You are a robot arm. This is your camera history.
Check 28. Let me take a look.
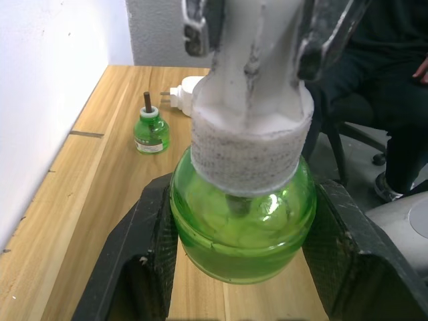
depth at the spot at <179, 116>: 38 centimeters
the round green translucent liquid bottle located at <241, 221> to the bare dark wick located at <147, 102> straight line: 25 centimeters
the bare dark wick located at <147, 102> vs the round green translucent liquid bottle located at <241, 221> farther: the bare dark wick
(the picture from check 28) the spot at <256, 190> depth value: 6 centimeters
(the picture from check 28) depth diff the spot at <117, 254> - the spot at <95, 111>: -32 centimeters
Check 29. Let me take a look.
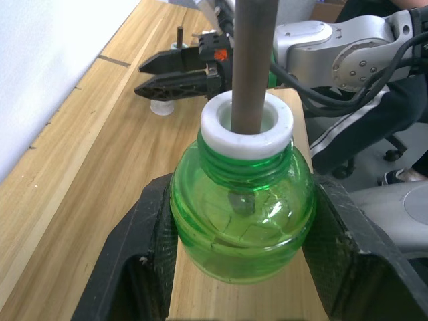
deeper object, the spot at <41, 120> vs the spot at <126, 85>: the spot at <126, 85>
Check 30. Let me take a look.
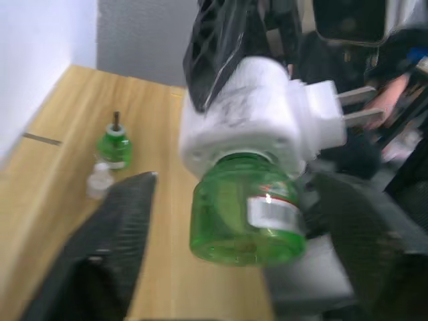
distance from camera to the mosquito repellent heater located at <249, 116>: 10 centimeters
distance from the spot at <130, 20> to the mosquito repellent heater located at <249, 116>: 68 centimeters
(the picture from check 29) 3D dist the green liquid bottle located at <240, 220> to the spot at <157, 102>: 25 centimeters
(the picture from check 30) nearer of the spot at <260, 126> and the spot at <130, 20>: the spot at <260, 126>
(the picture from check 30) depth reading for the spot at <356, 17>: 14 centimeters
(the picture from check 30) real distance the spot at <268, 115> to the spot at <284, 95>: 2 centimeters
